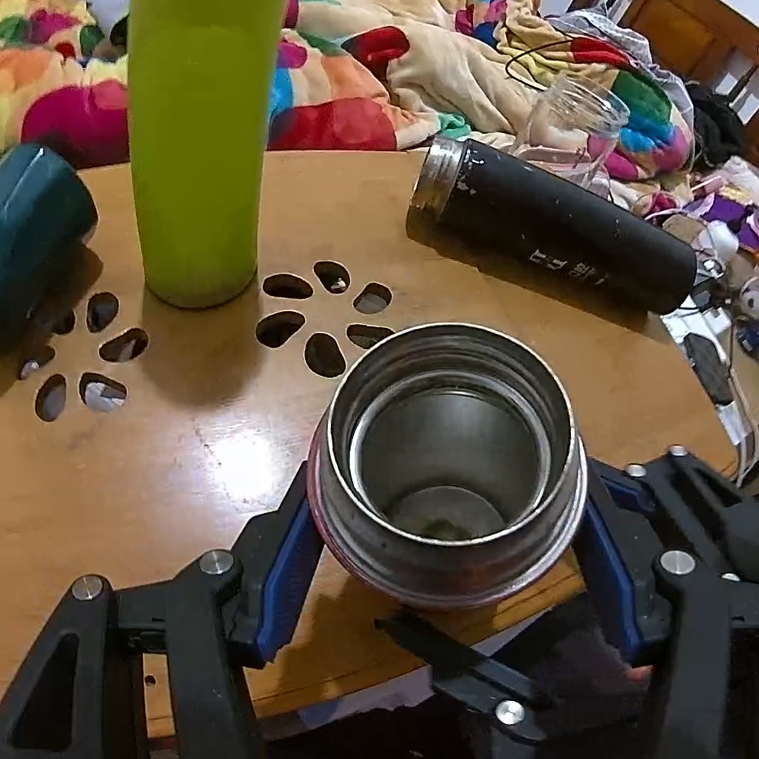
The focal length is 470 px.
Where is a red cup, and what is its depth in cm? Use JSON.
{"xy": [449, 462], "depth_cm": 12.9}
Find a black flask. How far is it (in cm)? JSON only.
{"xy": [556, 225], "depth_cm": 28.9}
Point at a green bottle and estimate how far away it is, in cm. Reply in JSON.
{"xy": [201, 111], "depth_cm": 13.6}
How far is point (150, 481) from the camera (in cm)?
16.4
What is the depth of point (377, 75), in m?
0.574
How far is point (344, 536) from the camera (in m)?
0.094
